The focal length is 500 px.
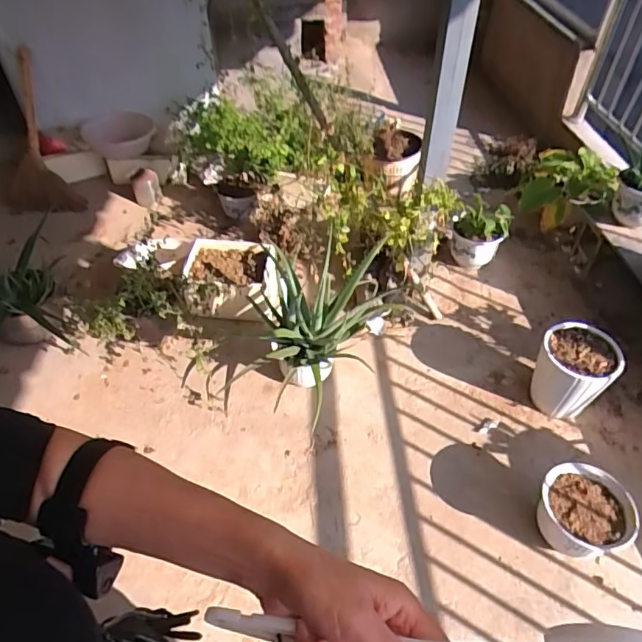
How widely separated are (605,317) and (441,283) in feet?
2.343

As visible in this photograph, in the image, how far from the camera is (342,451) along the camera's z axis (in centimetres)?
170.5

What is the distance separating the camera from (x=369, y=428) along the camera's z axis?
5.758 ft

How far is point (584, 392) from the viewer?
160.0 cm

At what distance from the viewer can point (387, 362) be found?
6.436 ft

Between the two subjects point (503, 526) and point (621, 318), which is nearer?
point (503, 526)

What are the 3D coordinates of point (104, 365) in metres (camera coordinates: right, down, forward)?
(-0.860, 0.177, 1.990)

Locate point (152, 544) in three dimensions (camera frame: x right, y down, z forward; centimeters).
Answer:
(-12.8, 17.0, 38.0)

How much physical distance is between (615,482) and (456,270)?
1.185 m

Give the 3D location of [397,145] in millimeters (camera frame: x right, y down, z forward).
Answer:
(409, -933, 2659)

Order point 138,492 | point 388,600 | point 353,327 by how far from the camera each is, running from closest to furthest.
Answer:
point 388,600, point 138,492, point 353,327

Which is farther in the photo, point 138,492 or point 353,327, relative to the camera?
point 353,327

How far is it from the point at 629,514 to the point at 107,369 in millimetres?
1823

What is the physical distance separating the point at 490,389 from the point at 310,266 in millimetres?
949

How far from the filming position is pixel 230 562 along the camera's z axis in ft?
1.152

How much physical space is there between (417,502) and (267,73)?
75.90 inches

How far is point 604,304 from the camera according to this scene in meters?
2.182

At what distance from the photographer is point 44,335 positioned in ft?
6.715

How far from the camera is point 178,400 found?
1869mm

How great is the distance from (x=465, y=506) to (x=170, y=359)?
4.009 ft

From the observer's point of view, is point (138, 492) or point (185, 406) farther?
point (185, 406)

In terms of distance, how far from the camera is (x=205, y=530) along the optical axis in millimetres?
359

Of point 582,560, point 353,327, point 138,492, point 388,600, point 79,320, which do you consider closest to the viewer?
point 388,600
